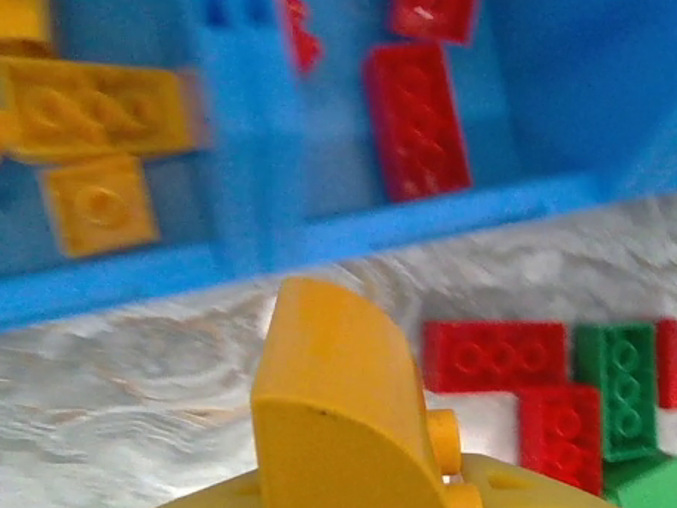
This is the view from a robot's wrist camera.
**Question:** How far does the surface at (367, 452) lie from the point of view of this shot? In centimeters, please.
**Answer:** 5.2 centimeters

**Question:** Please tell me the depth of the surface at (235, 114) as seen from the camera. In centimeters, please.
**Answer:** 14.1 centimeters

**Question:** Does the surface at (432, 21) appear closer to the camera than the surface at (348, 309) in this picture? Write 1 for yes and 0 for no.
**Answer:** 0

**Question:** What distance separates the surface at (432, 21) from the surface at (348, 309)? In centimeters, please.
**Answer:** 21.0 centimeters

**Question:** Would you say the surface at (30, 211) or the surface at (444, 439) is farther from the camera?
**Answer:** the surface at (30, 211)

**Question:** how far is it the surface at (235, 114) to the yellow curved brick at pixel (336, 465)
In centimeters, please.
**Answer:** 10.6 centimeters

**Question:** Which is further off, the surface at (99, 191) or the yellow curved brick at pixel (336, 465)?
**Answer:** the surface at (99, 191)

